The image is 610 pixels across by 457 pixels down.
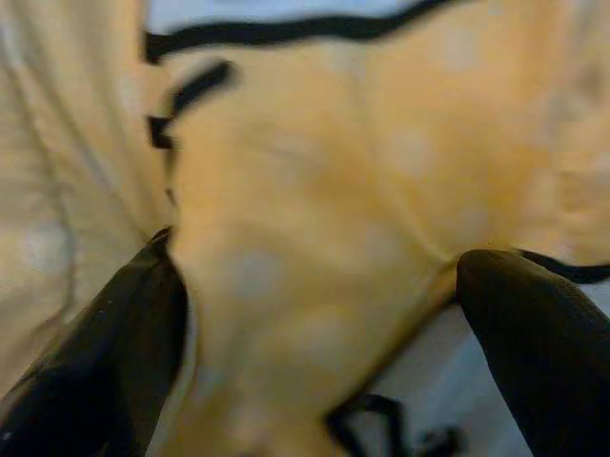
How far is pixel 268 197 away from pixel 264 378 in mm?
41

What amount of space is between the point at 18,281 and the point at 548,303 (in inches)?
4.48

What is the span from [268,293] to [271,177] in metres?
0.02

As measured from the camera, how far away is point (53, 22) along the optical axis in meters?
0.09

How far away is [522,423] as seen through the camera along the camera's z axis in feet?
0.25

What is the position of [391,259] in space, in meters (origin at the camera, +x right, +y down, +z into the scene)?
(0.020, 0.008, 0.088)

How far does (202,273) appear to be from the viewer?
0.08 meters

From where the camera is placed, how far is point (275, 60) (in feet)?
0.26

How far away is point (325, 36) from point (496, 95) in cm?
3.9

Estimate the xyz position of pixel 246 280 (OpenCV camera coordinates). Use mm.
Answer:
(-12, 12, 79)

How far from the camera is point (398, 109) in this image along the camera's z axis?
82mm

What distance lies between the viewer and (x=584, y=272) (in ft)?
0.32

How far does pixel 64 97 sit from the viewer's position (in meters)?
0.09

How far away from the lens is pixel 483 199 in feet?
0.30

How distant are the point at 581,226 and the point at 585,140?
0.02 metres

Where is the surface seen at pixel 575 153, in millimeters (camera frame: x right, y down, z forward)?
(63, -16, 90)

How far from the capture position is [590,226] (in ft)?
0.31

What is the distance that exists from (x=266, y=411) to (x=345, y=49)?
0.08m
